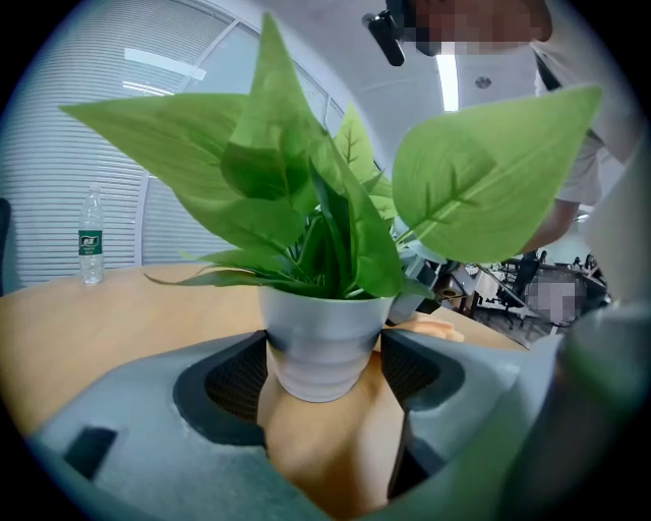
In this image, the depth of point (410, 310) is roughly six inches.
The camera is separated from point (194, 242) by twenty-four inches.
Seen from the camera, point (190, 220) lies at a depth of twenty-three inches.
The straight-line distance between point (393, 311) and point (190, 220) is thirty-four inches.
